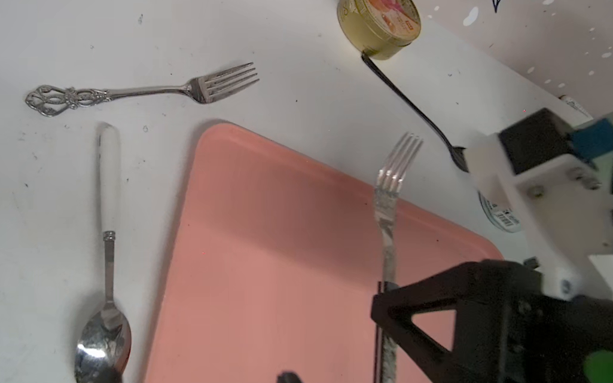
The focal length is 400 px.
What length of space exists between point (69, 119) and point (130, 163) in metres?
0.058

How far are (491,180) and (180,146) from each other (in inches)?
8.70

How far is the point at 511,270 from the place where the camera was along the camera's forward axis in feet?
0.666

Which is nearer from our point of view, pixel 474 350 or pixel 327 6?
pixel 474 350

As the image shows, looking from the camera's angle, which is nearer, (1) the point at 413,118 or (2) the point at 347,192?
(2) the point at 347,192

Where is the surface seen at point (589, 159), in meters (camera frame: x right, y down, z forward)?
(0.130, -0.016, 0.234)

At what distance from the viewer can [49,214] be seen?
0.251 m

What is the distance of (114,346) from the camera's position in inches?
10.02

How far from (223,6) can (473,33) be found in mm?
462

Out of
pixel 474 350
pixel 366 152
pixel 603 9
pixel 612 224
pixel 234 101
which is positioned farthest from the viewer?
pixel 603 9

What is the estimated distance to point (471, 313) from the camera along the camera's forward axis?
20.8 centimetres

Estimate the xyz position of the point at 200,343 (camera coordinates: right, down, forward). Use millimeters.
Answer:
(-78, 103, 289)

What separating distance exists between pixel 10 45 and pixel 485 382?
14.01 inches

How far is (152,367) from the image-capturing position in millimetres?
263

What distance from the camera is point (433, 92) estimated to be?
0.589 metres

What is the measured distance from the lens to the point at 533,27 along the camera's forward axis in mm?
720

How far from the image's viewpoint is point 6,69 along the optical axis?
25.8 cm

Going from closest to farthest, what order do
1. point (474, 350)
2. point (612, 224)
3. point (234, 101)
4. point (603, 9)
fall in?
1. point (474, 350)
2. point (612, 224)
3. point (234, 101)
4. point (603, 9)

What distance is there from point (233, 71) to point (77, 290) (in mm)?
241

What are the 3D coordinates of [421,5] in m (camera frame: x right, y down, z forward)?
(0.167, -0.270, 0.665)

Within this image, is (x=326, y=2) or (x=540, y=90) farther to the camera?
(x=540, y=90)

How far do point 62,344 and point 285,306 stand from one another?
0.172 m

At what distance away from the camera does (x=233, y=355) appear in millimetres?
302
